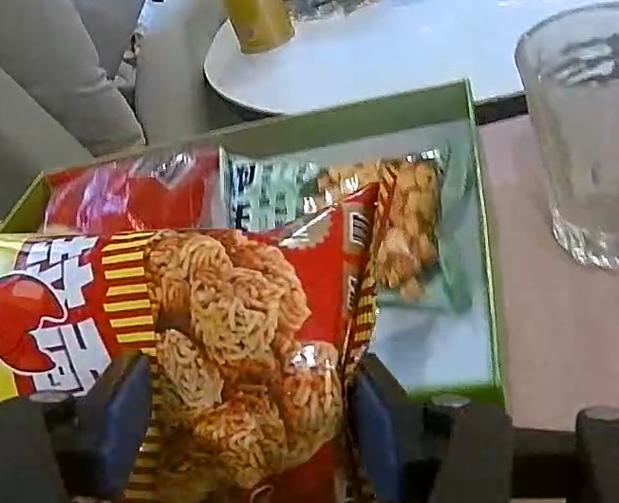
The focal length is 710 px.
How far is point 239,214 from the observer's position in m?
0.352

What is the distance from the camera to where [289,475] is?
13.2cm

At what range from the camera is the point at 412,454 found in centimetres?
9.6

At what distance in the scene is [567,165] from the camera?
0.957 feet

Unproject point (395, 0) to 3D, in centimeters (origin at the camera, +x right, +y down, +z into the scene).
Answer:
(12.8, -35.7, 96.3)

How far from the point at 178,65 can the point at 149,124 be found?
125mm

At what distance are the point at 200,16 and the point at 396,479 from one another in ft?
3.404

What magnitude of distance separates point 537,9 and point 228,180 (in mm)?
596

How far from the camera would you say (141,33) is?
2.957 feet

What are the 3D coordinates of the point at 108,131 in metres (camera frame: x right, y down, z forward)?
(-0.221, -0.132, 0.750)

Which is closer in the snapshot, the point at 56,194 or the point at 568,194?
the point at 568,194

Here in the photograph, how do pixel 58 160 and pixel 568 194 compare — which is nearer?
pixel 568 194

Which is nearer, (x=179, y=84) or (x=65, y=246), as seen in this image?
(x=65, y=246)

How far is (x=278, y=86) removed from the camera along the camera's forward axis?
33.55 inches

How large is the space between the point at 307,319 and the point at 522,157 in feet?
0.990

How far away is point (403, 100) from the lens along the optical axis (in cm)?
37.1

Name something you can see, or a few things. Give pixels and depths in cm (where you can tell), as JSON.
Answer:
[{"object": "pale green packet", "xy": [411, 223], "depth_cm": 32.8}, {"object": "green box", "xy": [482, 232]}]

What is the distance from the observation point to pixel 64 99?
677 mm
